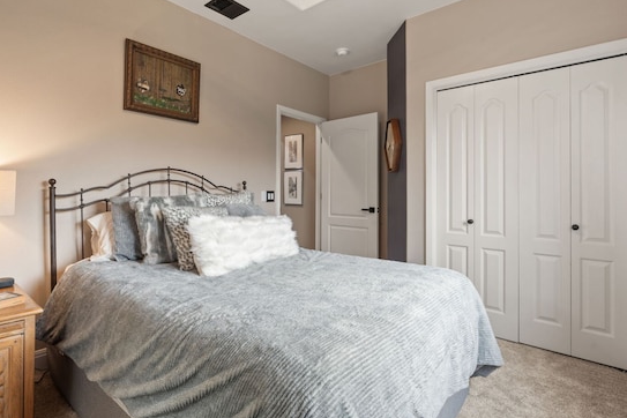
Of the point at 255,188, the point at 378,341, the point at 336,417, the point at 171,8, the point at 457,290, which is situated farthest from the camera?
the point at 255,188

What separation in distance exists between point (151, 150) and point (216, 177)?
2.13 ft

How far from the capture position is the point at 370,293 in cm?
145

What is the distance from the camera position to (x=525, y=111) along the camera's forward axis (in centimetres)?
263

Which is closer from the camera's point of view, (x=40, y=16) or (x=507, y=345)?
(x=40, y=16)

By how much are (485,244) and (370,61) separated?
97.0 inches

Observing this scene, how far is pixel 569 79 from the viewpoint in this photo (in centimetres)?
246

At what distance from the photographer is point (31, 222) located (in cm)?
201

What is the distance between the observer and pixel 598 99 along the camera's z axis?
237cm

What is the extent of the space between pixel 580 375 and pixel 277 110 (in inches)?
132

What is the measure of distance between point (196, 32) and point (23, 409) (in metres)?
2.86

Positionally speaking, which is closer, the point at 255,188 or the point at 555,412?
the point at 555,412

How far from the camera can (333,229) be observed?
4.26 meters

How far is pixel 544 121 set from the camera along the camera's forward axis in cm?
257

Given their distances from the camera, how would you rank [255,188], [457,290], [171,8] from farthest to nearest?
[255,188]
[171,8]
[457,290]

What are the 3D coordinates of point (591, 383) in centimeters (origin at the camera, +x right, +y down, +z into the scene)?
(169, 106, 219)

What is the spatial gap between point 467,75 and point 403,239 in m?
1.53

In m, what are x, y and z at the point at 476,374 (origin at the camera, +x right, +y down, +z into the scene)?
(0.87, 0.89, 1.90)

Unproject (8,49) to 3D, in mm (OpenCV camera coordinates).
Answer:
(-1830, -960, 1875)

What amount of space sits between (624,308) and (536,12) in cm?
214

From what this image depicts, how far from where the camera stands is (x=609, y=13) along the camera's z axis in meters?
2.28

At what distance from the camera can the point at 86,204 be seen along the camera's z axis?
88.1 inches
